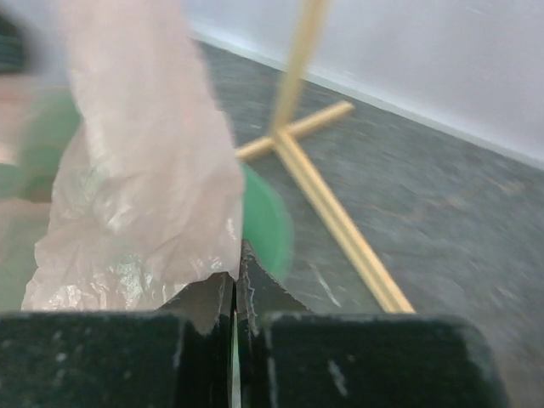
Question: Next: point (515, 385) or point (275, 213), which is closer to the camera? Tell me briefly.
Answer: It's point (275, 213).

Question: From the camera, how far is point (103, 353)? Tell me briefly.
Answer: It's 1.2 inches away.

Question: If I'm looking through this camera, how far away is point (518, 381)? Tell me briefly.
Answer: About 18.9 inches from the camera.

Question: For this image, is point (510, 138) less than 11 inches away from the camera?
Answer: nope

